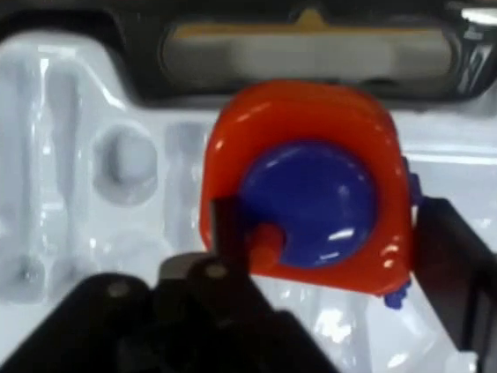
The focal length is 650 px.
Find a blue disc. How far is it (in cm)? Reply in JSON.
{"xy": [307, 191], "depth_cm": 15.6}
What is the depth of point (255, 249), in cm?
15.4
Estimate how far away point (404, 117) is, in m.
0.24
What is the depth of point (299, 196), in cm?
15.7
